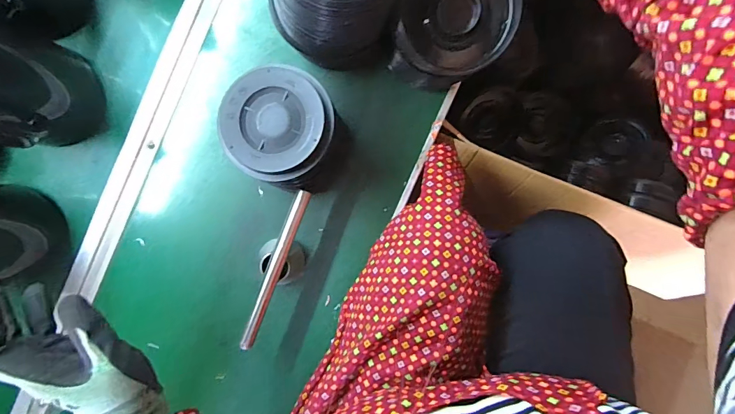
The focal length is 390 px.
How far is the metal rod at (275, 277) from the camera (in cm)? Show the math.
Endpoints: (305, 190), (243, 350)
Physical size: about 20.6 cm
Size in the image = sqrt((305 - 243)^2 + (350 - 190)^2) = 172 px
Depth = focal length * physical size / size in the image = 390 * 20.6 / 172 = 46.7 cm
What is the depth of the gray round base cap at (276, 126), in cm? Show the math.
Endpoints: (285, 64), (285, 188)
Physical size: about 12.9 cm
Size in the image = 188 - 64 = 124 px
Depth = focal length * physical size / size in the image = 390 * 12.9 / 124 = 40.6 cm
